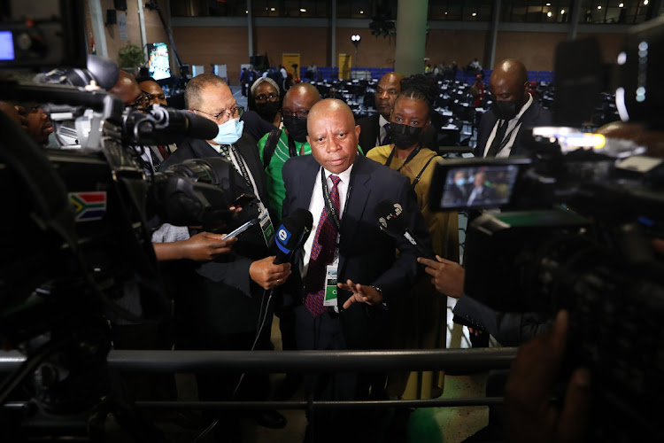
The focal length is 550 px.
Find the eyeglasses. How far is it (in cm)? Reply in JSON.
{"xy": [225, 113], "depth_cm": 166.6}
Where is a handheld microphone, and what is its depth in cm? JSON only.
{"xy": [399, 226], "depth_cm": 131.1}
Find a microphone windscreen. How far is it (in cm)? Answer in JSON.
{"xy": [294, 230], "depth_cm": 126.9}
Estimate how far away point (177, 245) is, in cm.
142.4
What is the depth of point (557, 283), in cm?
77.9
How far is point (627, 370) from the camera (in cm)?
68.6
